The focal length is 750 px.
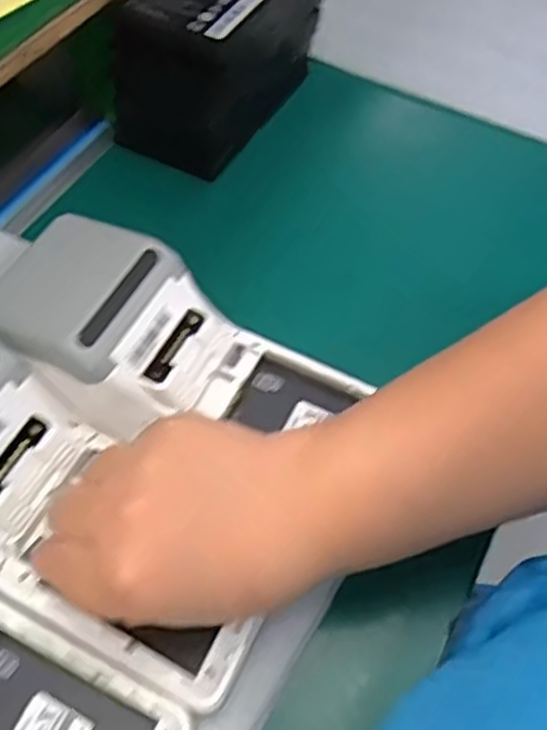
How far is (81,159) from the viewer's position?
1.513 ft

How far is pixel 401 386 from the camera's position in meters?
0.295

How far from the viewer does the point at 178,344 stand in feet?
1.113

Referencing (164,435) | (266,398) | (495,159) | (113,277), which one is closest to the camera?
(164,435)

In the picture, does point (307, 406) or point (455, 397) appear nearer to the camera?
point (455, 397)

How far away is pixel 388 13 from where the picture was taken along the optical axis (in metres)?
0.559

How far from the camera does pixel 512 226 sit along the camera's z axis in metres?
0.509

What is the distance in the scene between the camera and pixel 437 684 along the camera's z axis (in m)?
0.261

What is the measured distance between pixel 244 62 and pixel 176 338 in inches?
6.60

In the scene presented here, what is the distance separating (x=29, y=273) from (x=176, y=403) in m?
0.092

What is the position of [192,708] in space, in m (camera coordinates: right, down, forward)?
(-0.031, 0.128, 0.291)

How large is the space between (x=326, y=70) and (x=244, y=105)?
102mm

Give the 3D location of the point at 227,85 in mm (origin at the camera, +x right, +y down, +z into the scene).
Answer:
(-25, -152, 398)

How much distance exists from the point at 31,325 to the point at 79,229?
0.194ft

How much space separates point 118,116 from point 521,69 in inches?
10.99

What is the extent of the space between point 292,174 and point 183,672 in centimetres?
33.8

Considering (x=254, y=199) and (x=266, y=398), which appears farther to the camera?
(x=254, y=199)

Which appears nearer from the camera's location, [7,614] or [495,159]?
[7,614]

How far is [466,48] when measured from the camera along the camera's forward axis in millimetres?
529

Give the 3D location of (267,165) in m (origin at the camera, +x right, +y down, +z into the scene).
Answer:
(-0.004, -0.137, 0.509)

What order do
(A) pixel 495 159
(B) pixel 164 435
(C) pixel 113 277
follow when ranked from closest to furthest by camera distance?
(B) pixel 164 435 < (C) pixel 113 277 < (A) pixel 495 159

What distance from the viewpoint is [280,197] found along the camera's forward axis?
518mm

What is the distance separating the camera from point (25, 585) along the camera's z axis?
0.304 metres
